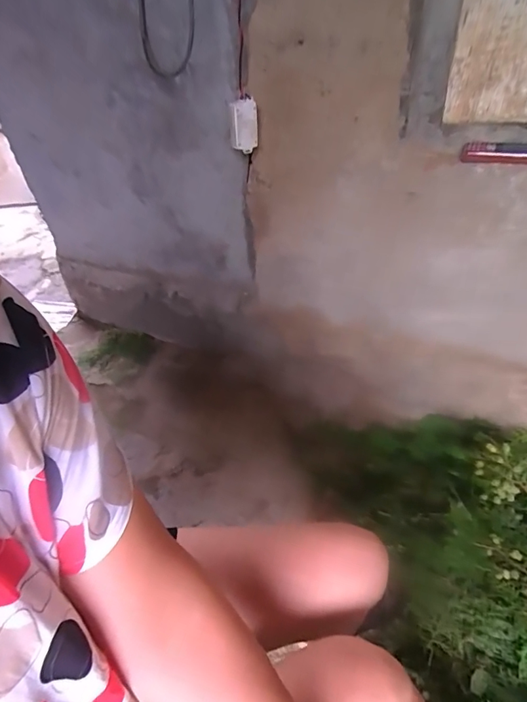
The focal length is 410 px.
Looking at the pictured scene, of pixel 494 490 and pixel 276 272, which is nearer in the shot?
pixel 494 490

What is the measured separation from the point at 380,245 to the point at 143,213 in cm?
67.9

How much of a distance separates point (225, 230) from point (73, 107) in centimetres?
50.0

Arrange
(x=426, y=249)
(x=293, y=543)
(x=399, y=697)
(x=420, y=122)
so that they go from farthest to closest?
(x=426, y=249) > (x=420, y=122) > (x=293, y=543) > (x=399, y=697)

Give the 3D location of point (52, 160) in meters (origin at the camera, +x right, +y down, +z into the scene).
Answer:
(-0.614, -0.555, 1.196)

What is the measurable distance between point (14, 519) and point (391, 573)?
73.7 centimetres

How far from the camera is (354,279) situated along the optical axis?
1.007 meters

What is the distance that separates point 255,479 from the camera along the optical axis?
1.020 metres

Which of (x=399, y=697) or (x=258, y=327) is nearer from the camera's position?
(x=399, y=697)

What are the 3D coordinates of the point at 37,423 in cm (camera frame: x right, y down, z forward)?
(-12.2, 3.9, 22.3)

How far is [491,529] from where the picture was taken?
2.533 feet

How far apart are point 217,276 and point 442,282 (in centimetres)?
60.3

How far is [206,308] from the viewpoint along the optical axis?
1.270 meters

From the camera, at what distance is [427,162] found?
2.637 ft

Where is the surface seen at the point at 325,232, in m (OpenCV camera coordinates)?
(0.149, -0.287, 0.993)

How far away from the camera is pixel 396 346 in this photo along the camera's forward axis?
100.2 cm

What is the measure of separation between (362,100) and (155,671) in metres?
0.900

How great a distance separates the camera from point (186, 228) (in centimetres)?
114.9

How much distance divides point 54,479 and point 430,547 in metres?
0.746

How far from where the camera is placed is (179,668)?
0.286 m

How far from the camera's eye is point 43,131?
1145mm

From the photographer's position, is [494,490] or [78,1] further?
[78,1]

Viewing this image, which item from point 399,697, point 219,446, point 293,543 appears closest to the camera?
point 399,697
